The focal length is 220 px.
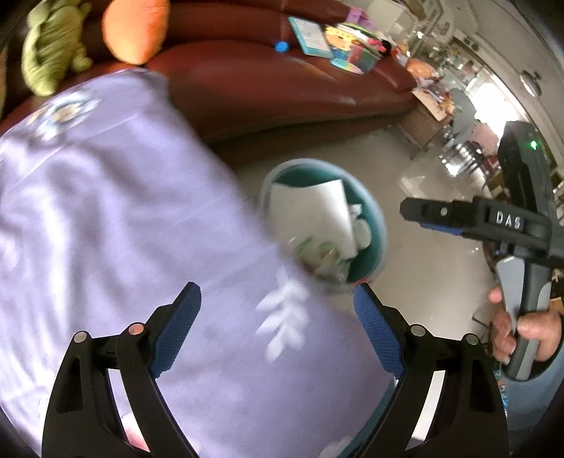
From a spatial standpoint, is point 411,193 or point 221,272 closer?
point 221,272

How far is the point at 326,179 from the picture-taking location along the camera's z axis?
397mm

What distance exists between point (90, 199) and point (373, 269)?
38.1cm

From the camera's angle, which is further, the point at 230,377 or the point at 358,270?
the point at 358,270

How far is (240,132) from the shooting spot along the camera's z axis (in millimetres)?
521

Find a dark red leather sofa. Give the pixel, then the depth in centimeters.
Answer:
[282, 88], 54.1 centimeters

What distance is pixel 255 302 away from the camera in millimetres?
171

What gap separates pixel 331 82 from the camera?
681mm

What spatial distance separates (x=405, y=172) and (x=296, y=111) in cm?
122.8

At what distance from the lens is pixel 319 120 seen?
70.1 cm

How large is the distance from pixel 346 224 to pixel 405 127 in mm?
1678

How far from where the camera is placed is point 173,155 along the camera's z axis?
0.209m

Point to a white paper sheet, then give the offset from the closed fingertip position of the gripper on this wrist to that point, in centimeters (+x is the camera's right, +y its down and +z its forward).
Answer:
(310,215), offset (5.4, -5.6, 20.0)

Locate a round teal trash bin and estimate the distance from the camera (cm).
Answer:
[379, 226], 36.3 cm

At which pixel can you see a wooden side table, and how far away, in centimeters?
[427,123], 123.3 centimeters

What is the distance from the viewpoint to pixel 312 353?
164mm

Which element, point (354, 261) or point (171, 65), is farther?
point (171, 65)

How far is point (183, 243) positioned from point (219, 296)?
5.5cm

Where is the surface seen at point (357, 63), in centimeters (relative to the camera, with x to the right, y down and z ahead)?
(49.5, -100.8, 96.6)

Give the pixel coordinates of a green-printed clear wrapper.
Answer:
(317, 250)

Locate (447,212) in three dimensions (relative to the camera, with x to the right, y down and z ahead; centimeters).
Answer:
(12.1, -1.2, 11.7)

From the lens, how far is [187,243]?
0.576 ft
